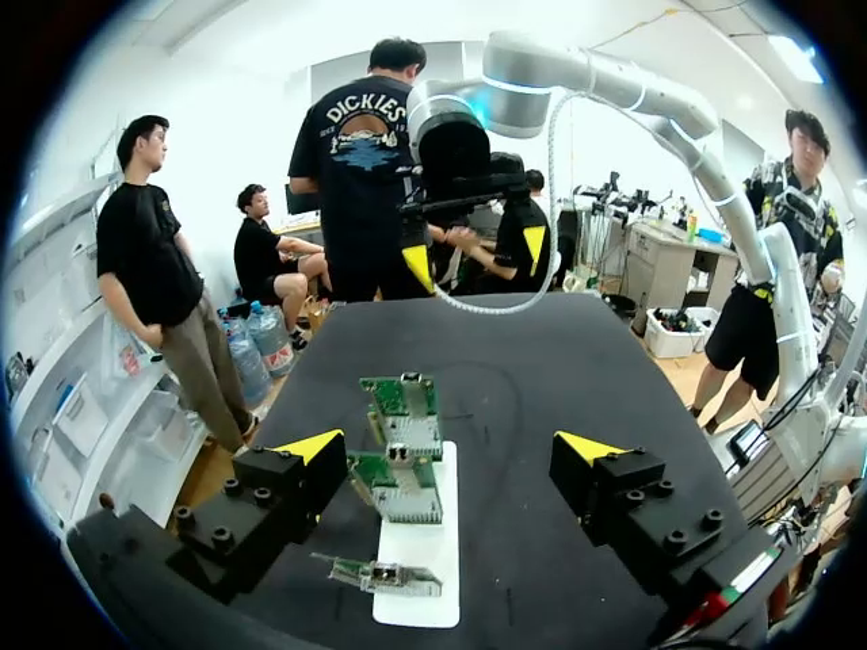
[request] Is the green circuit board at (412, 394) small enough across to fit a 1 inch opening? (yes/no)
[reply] no
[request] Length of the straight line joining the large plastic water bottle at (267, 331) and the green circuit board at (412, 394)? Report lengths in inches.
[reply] 63.2
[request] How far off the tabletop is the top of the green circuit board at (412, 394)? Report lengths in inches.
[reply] 6.0
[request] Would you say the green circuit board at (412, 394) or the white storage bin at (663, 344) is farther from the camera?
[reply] white storage bin
